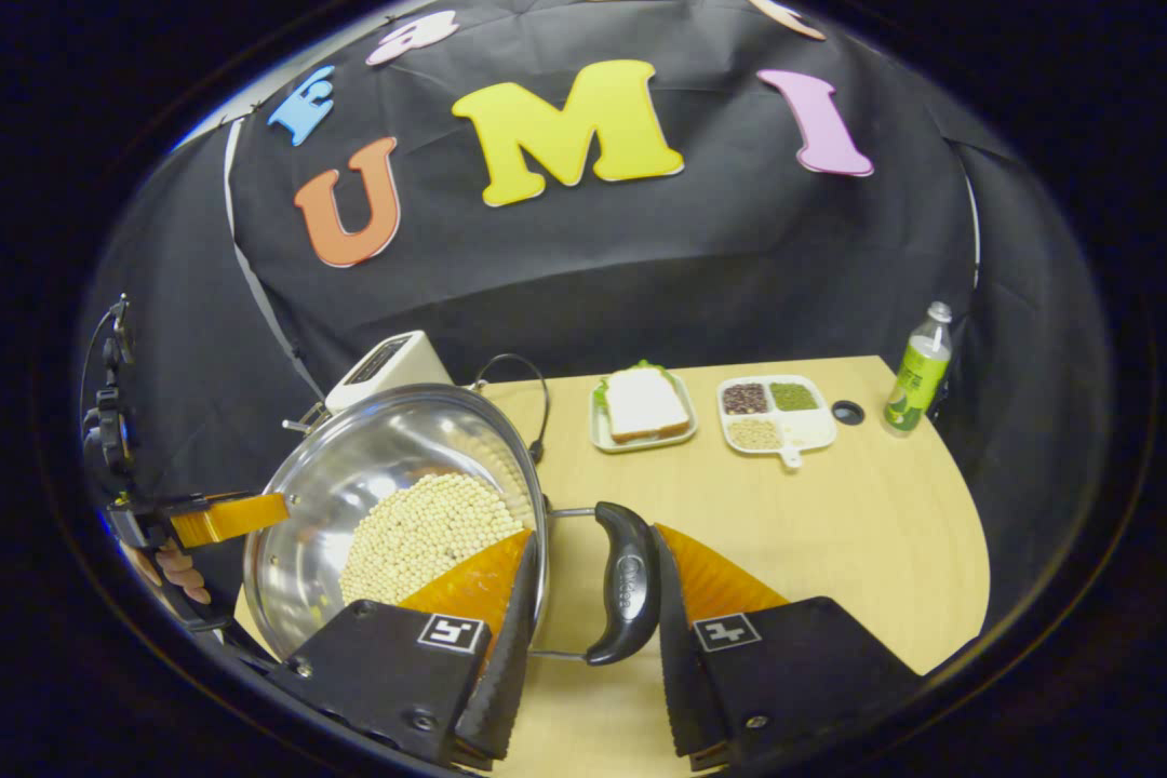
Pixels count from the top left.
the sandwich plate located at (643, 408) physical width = 149 mm
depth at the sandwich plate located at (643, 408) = 482 mm
